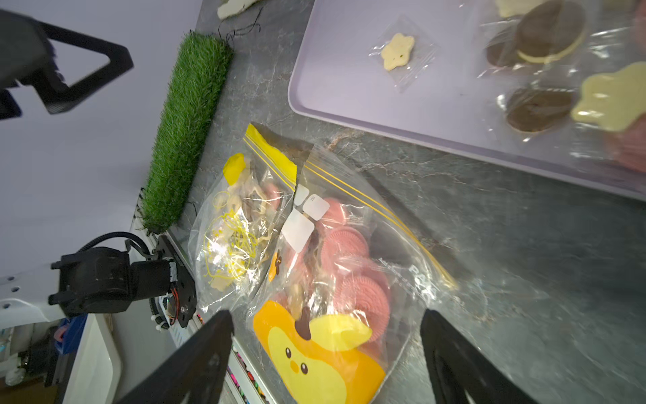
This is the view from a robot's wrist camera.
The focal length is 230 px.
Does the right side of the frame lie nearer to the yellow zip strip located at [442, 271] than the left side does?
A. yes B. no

A

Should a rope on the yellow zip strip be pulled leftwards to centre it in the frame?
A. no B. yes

B

